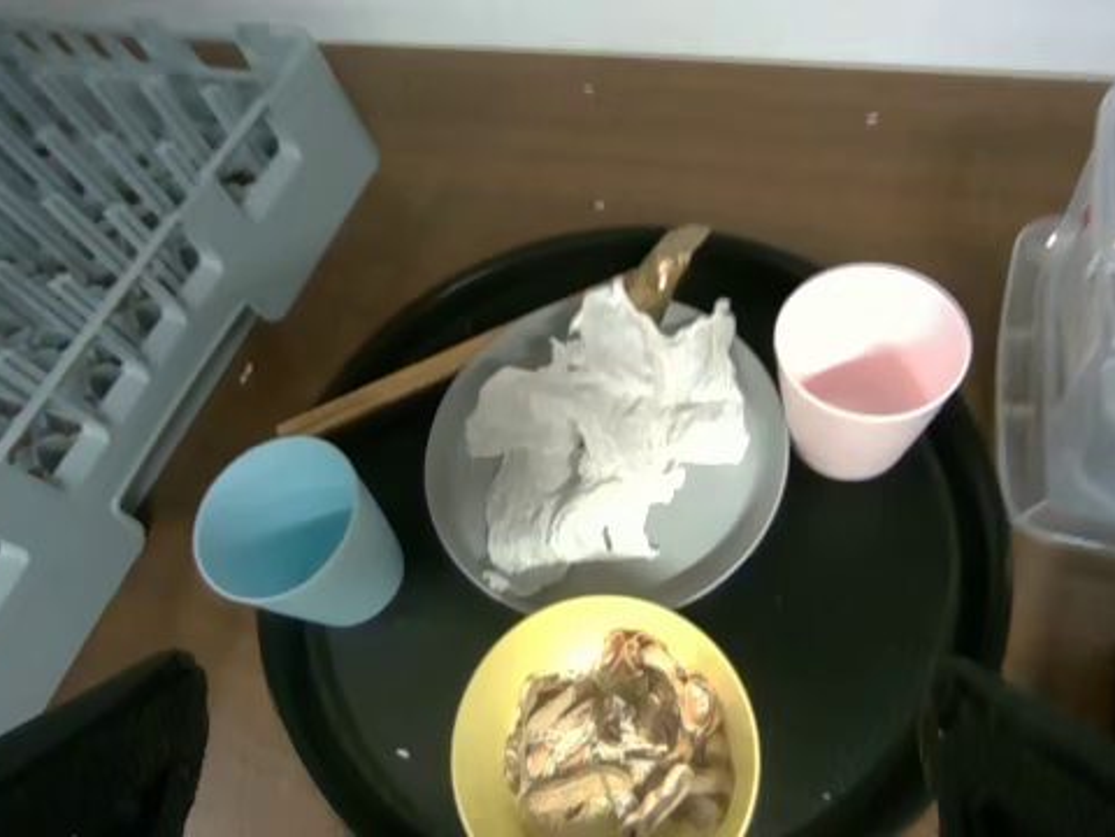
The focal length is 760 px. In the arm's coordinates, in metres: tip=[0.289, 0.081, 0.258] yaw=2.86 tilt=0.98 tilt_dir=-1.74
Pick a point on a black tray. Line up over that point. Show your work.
Black tray: pixel (869, 591)
Where the gripper would land: (665, 814)
Error right in the picture ≈ 0.099 m
Error up in the picture ≈ 0.091 m
Picture right, in the arm's axes = (cos(yaw), sin(yaw)) = (cos(2.86), sin(2.86)) = (-0.961, 0.278)
Picture up, in the arm's axes = (-sin(yaw), cos(yaw)) = (-0.278, -0.961)
Move = error right × picture right + error up × picture up = 0.099 × (-0.961, 0.278) + 0.091 × (-0.278, -0.961) = (-0.120, -0.060) m
Goal = tip + move = (0.289, 0.081) + (-0.120, -0.060) = (0.169, 0.021) m
Distance to move = √((-0.120)² + (-0.060)²) = 0.134 m
Lined up before moving (within 0.02 m)? 0.134 ≥ 0.02, so no
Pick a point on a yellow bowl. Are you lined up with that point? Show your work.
Yellow bowl: pixel (554, 642)
Where the gripper would land: (665, 814)
Error right in the picture ≈ -0.043 m
Error up in the picture ≈ 0.067 m
Picture right, in the arm's axes = (cos(yaw), sin(yaw)) = (cos(2.86), sin(2.86)) = (-0.961, 0.278)
Picture up, in the arm's axes = (-sin(yaw), cos(yaw)) = (-0.278, -0.961)
Move = error right × picture right + error up × picture up = -0.043 × (-0.961, 0.278) + 0.067 × (-0.278, -0.961) = (0.023, -0.076) m
Goal = tip + move = (0.289, 0.081) + (0.023, -0.076) = (0.312, 0.005) m
Distance to move = √(0.023² + (-0.076)²) = 0.079 m
Lined up (within 0.02 m)? 0.079 ≥ 0.02, so no
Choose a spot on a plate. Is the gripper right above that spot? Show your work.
Plate: pixel (709, 526)
Where the gripper would land: (665, 814)
Error right in the picture ≈ 0.029 m
Error up in the picture ≈ 0.127 m
Picture right, in the arm's axes = (cos(yaw), sin(yaw)) = (cos(2.86), sin(2.86)) = (-0.961, 0.278)
Picture up, in the arm's axes = (-sin(yaw), cos(yaw)) = (-0.278, -0.961)
Move = error right × picture right + error up × picture up = 0.029 × (-0.961, 0.278) + 0.127 × (-0.278, -0.961) = (-0.063, -0.114) m
Goal = tip + move = (0.289, 0.081) + (-0.063, -0.114) = (0.226, -0.033) m
Distance to move = √((-0.063)² + (-0.114)²) = 0.130 m
Lined up (within 0.02 m)? 0.130 ≥ 0.02, so no
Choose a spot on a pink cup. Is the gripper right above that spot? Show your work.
Pink cup: pixel (874, 345)
Where the gripper would land: (665, 814)
Error right in the picture ≈ 0.113 m
Error up in the picture ≈ 0.194 m
Picture right, in the arm's axes = (cos(yaw), sin(yaw)) = (cos(2.86), sin(2.86)) = (-0.961, 0.278)
Picture up, in the arm's axes = (-sin(yaw), cos(yaw)) = (-0.278, -0.961)
Move = error right × picture right + error up × picture up = 0.113 × (-0.961, 0.278) + 0.194 × (-0.278, -0.961) = (-0.163, -0.155) m
Goal = tip + move = (0.289, 0.081) + (-0.163, -0.155) = (0.126, -0.074) m
Distance to move = √((-0.163)² + (-0.155)²) = 0.225 m
Lined up (within 0.02 m)? 0.225 ≥ 0.02, so no
